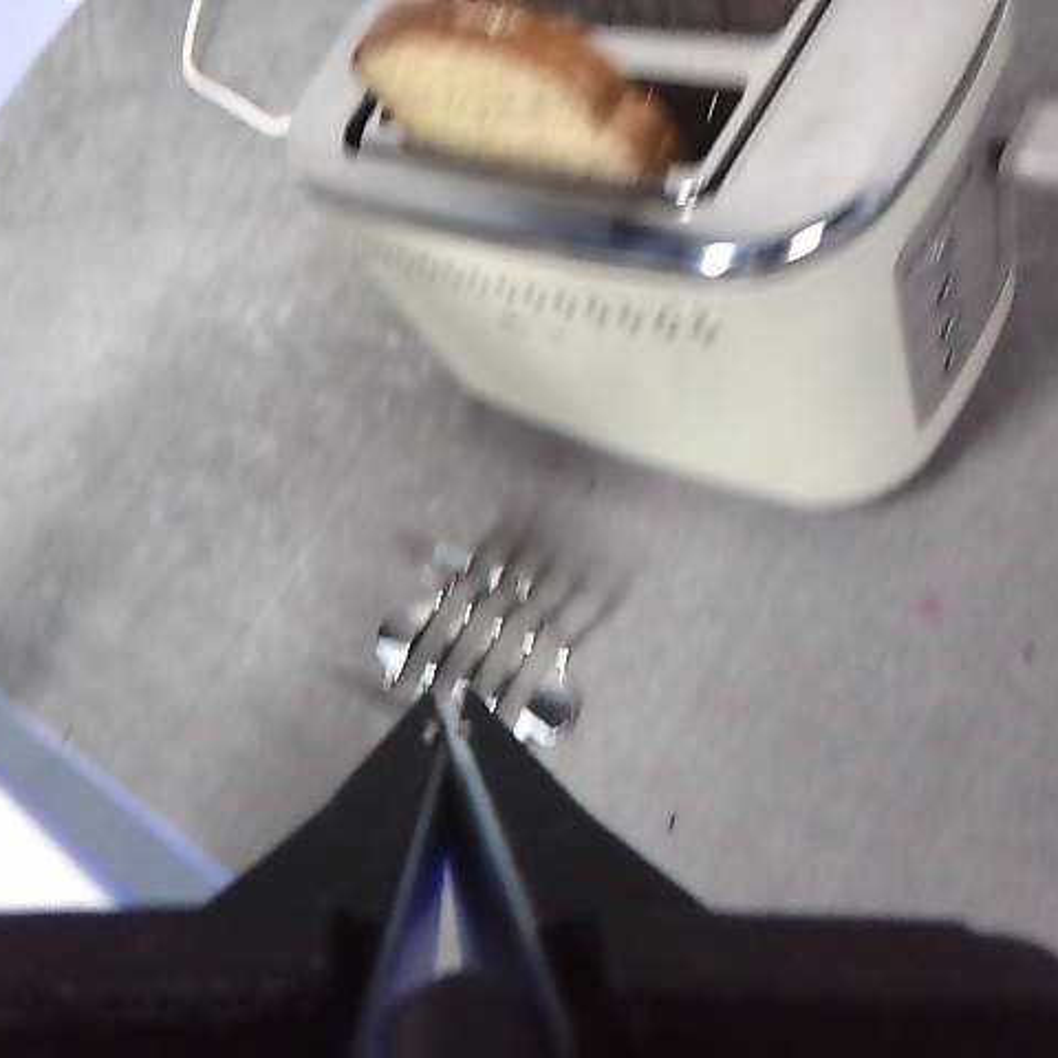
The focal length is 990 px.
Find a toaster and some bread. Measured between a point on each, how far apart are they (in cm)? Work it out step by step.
Toaster: at (772, 325), depth ≈ 30.1 cm
Bread: at (488, 82), depth ≈ 30.8 cm
Gap in the image plane ≈ 11.5 cm
Depth gap = 30.8 - 30.1 = 0.7 cm
Straight-line distance = sqrt(gap in the image plane^2 + depth gap^2) = sqrt(11.5^2 + 0.7^2) = 11.5 cm
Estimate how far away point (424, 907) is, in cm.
10.1
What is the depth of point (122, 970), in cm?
5.4
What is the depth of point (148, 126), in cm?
79.6
